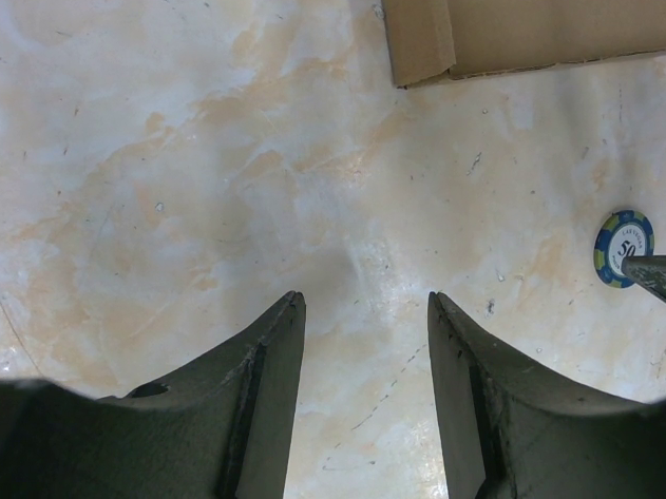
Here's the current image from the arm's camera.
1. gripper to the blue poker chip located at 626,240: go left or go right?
right
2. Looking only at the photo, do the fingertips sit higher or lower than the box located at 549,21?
lower
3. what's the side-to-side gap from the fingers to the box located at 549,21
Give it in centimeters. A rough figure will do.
right: 8
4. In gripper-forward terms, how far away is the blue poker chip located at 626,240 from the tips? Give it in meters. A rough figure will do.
0.07
